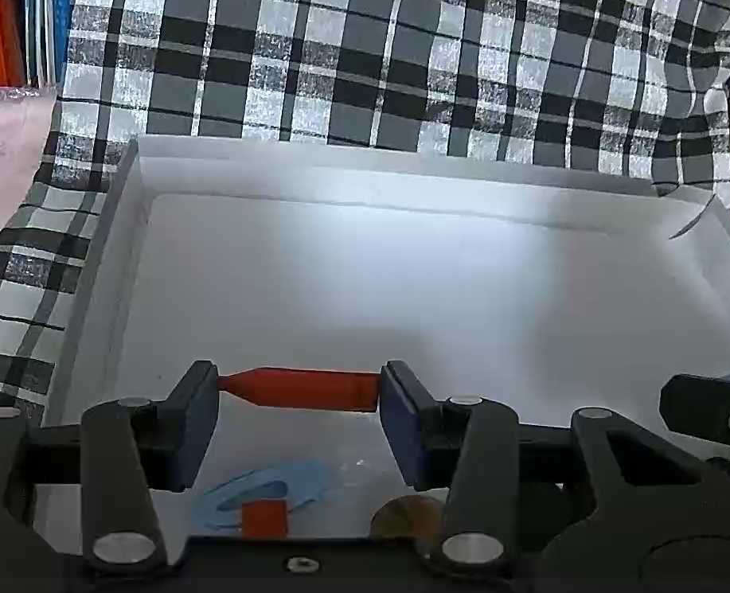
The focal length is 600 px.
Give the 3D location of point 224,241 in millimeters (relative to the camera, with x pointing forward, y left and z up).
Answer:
(235, 57, 22)

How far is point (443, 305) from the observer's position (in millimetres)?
237

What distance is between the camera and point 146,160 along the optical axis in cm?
23.2

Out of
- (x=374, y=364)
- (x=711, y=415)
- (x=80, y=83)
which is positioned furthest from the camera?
(x=80, y=83)

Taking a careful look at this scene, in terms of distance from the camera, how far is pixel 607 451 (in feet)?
0.27

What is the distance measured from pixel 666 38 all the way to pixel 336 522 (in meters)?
0.32

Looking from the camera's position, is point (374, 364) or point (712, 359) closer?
point (374, 364)

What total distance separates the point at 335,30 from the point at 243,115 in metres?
0.06

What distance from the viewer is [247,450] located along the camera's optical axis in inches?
7.08

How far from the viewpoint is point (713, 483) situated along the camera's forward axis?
0.07m

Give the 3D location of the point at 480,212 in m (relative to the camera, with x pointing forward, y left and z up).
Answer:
(0.274, -0.054, 0.039)

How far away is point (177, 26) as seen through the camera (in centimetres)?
23.8

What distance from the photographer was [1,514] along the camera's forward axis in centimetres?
5.9

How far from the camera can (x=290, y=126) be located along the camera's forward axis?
0.28 m

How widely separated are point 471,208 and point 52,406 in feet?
0.65

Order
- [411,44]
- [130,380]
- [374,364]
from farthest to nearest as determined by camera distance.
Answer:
[411,44]
[374,364]
[130,380]

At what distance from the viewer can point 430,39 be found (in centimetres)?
26.6

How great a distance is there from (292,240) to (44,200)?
11.1 cm

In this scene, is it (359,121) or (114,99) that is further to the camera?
(359,121)

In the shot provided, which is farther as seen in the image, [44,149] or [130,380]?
[44,149]

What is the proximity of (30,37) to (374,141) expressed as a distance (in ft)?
0.67

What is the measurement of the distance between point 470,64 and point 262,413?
19.9 centimetres

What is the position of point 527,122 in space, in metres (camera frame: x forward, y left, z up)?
(0.302, -0.089, 0.091)
